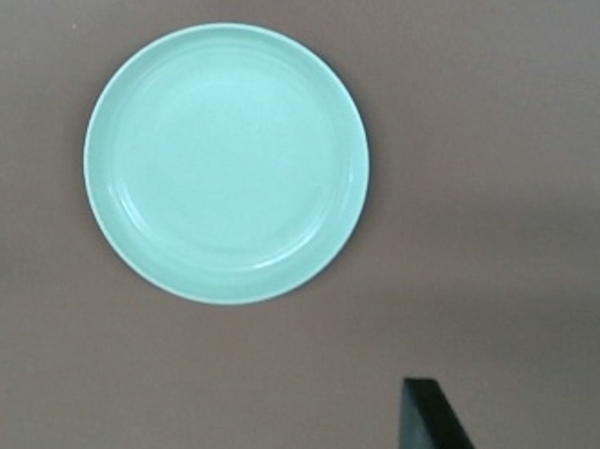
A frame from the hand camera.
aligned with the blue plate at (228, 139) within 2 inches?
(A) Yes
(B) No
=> (A)
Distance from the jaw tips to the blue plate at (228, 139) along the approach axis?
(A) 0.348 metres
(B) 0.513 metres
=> (A)
